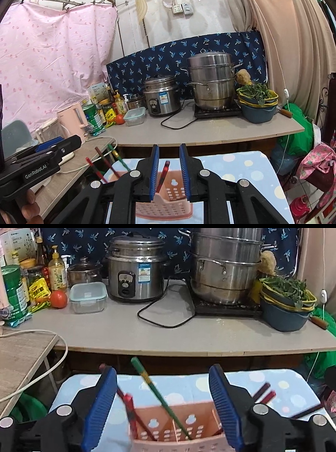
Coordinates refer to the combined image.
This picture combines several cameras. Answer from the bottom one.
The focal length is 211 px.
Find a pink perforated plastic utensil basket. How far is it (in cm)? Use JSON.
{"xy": [184, 451], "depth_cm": 23.8}
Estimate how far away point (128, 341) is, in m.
0.62
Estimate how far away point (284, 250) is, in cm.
92.9
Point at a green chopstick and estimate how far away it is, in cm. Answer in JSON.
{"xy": [160, 397], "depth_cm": 27.0}
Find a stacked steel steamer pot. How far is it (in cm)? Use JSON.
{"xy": [226, 260], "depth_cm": 69.4}
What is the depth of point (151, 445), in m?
0.23
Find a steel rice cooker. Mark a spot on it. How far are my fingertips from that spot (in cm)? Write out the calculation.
Where the fingertips would meet: pixel (161, 368), depth ≈ 13.1 cm
Steel rice cooker: pixel (136, 271), depth ≈ 79.4 cm
Ahead = object depth − fingertip depth = 79.4 − 13.1 = 66.3 cm
Right of the fingertips ≈ -9.6 cm
Down from the fingertips ≈ -19.5 cm
Total distance = √(ahead² + right² + down²) = √(66.3² + (-9.6)² + (-19.5)²) = 69.8 cm
